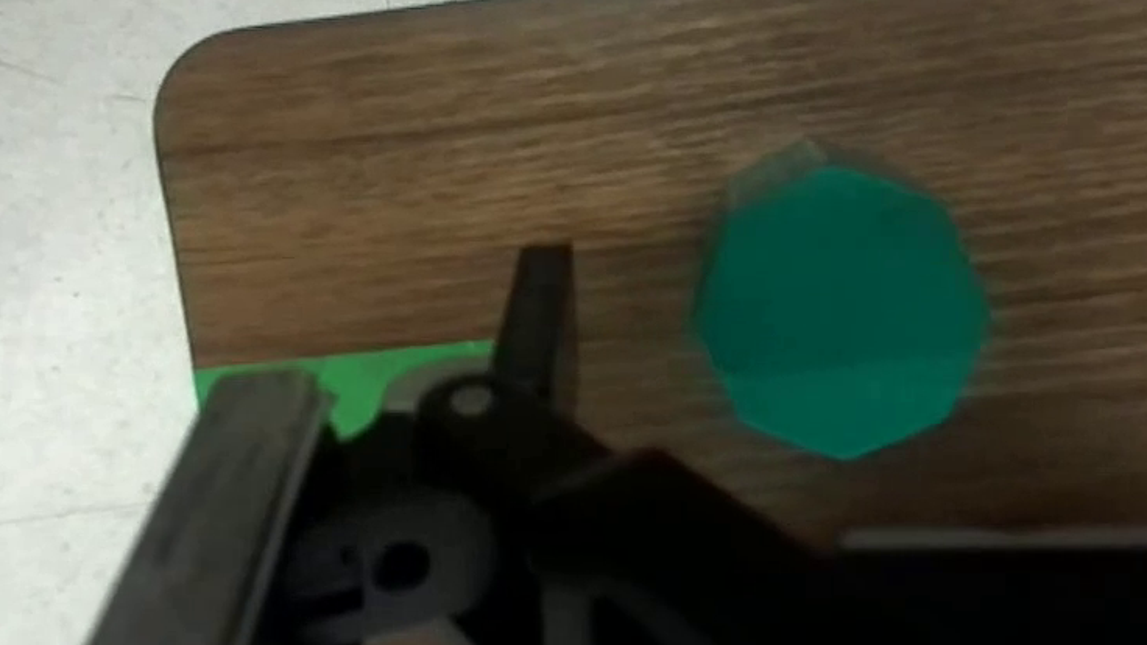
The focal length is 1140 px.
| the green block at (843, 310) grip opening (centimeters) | 3.7 |
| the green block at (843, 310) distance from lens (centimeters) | 14.5 |
